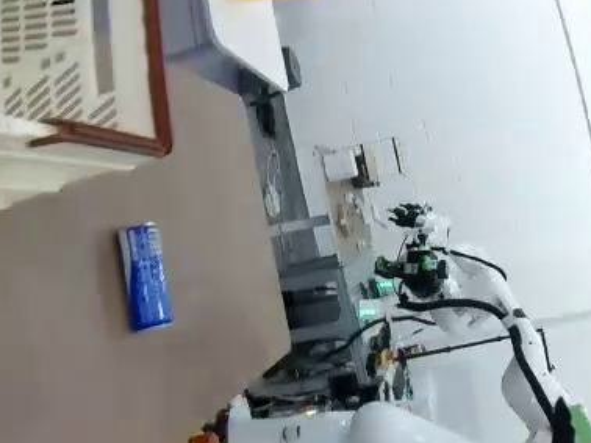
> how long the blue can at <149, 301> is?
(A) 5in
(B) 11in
A
